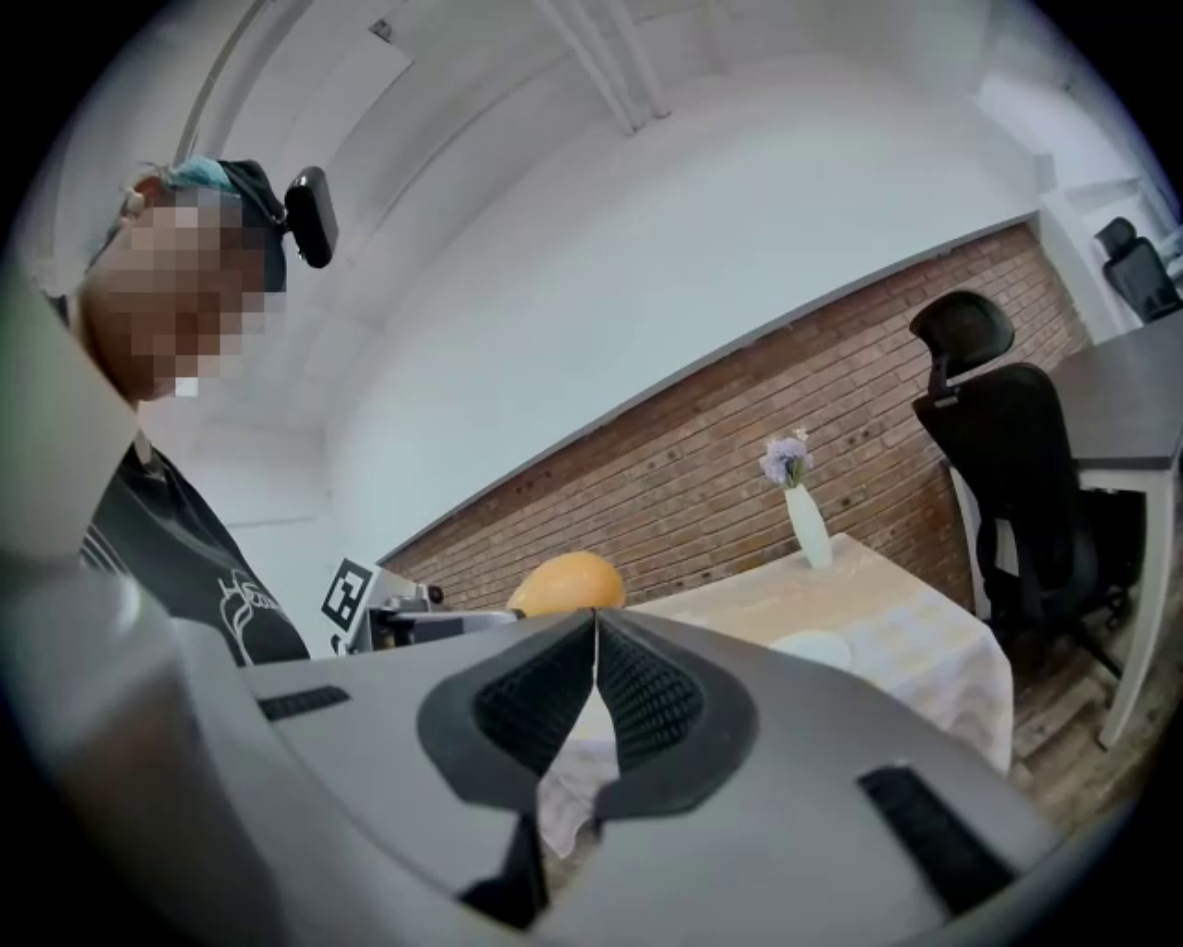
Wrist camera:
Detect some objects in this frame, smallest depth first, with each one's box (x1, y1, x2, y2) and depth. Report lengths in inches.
- orange round object: [508, 551, 625, 616]; 7.5 in
- white plate: [769, 631, 852, 670]; 12.3 in
- white vase: [784, 485, 832, 570]; 22.7 in
- purple flower: [760, 429, 813, 488]; 22.9 in

